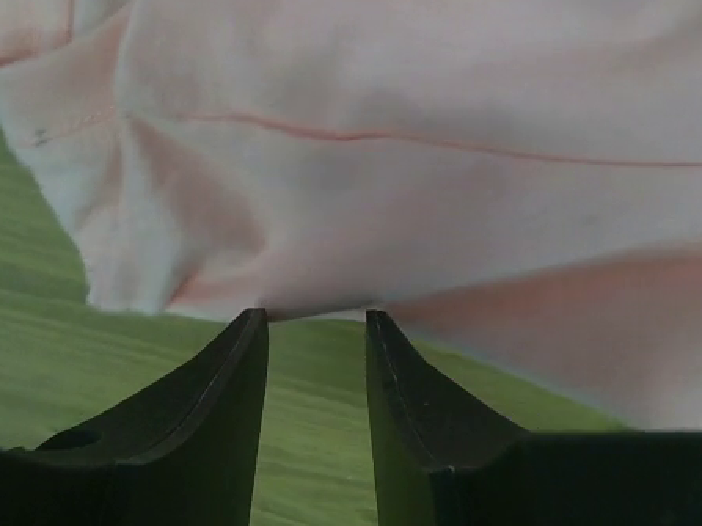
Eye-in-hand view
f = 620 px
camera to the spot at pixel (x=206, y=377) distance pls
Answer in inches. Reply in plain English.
The spot at pixel (x=206, y=377) has a depth from the camera of 3.9 inches.
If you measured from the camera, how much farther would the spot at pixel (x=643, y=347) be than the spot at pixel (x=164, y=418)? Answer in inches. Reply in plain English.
The distance from the camera to the spot at pixel (x=643, y=347) exceeds that to the spot at pixel (x=164, y=418) by 2.7 inches.
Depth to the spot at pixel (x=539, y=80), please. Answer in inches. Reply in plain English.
The distance between the lens and the spot at pixel (x=539, y=80) is 4.9 inches.
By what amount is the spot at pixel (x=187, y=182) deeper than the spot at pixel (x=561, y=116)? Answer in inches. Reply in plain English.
The extra depth of the spot at pixel (x=187, y=182) over the spot at pixel (x=561, y=116) is 1.1 inches.
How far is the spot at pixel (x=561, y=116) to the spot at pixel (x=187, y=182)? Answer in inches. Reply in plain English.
The spot at pixel (x=561, y=116) and the spot at pixel (x=187, y=182) are 3.5 inches apart.
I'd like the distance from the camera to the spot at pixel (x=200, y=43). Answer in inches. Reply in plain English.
The depth of the spot at pixel (x=200, y=43) is 5.3 inches.
